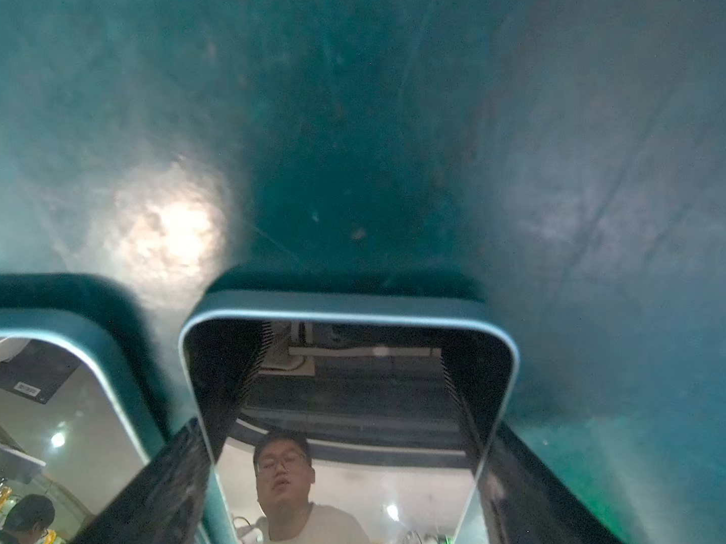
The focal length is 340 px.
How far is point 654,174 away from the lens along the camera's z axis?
64 millimetres

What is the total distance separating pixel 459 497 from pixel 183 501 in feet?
0.252

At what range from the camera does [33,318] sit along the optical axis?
2.62 inches

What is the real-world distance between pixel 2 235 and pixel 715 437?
0.183 metres

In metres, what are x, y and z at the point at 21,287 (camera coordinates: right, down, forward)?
(-0.077, 0.003, 0.071)

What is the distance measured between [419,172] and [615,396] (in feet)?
0.261

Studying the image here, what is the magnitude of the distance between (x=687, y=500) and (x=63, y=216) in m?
0.191

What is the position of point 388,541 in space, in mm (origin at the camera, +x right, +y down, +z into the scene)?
(7, 80, 118)

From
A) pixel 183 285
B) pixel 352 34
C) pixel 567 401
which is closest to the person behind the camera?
pixel 352 34

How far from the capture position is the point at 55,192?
59 mm

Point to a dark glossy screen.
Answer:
[350,396]

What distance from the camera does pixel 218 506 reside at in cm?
10.9

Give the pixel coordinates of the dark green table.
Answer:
[370, 118]

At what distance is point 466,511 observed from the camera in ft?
0.375

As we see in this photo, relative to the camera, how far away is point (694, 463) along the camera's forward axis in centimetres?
11.4

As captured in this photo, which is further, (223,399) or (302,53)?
(223,399)

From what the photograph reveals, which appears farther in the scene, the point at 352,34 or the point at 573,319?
the point at 573,319

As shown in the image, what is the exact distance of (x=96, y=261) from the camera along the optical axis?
0.222 ft

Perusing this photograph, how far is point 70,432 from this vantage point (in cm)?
8.5
